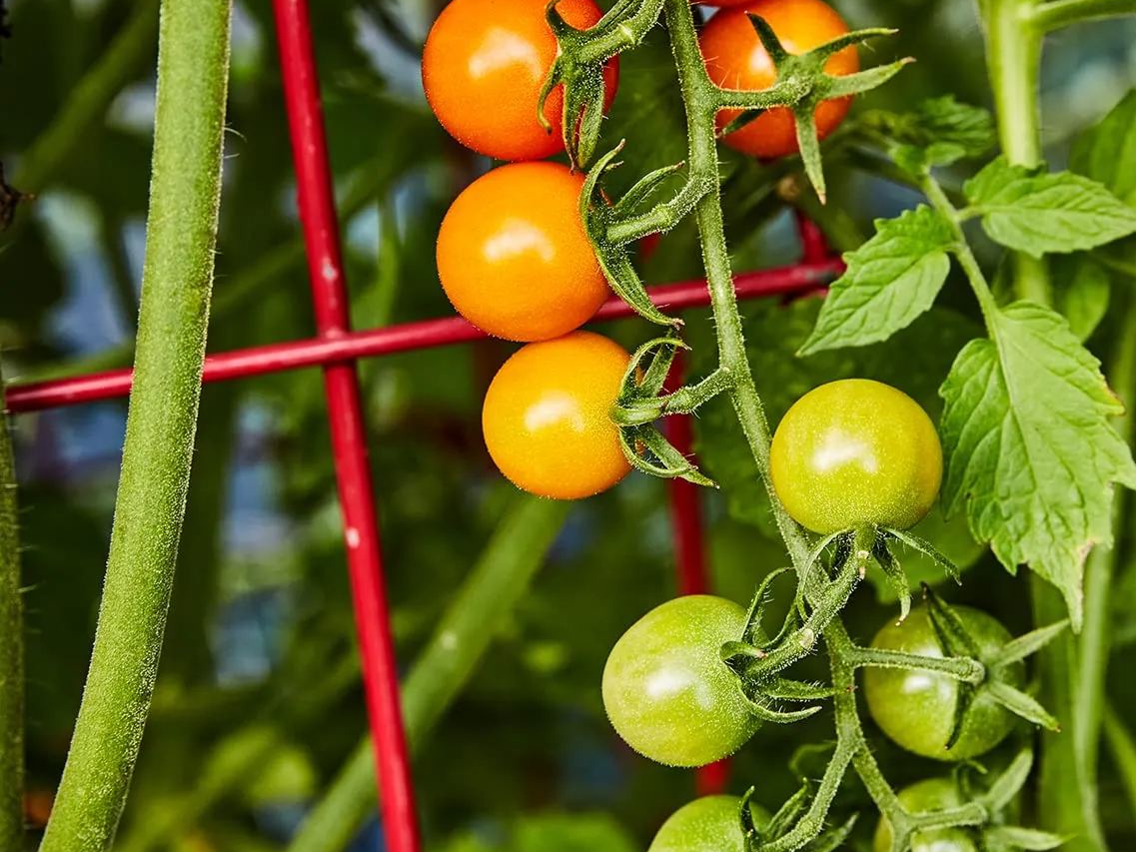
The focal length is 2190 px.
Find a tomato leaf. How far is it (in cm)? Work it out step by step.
Pixel: (1033, 445)
Edges: (1012, 306), (1074, 623)
Span in the image = √((1074 − 1012)² + (623 − 306)²) = 323 px
True span ≈ 5.3 cm
Distance = focal length × true span ÷ span in the image = 2190 × 5.3 ÷ 323 = 35.9 cm
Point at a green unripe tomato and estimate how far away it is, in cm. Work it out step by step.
Pixel: (678, 683)
Edges: (674, 765), (684, 598)
Span in the image = √((684 − 674)² + (765 − 598)²) = 167 px
True span ≈ 2.5 cm
Distance = focal length × true span ÷ span in the image = 2190 × 2.5 ÷ 167 = 32.8 cm
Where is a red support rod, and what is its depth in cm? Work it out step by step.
Pixel: (390, 342)
Edges: (6, 403), (842, 268)
Span in the image = √((842 − 6)² + (403 − 268)²) = 847 px
True span ≈ 14.7 cm
Distance = focal length × true span ÷ span in the image = 2190 × 14.7 ÷ 847 = 38.0 cm
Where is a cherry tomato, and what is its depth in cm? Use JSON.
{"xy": [505, 63], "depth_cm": 33.9}
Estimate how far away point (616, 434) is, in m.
0.33
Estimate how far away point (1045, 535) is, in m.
0.35
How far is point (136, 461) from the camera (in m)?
0.32
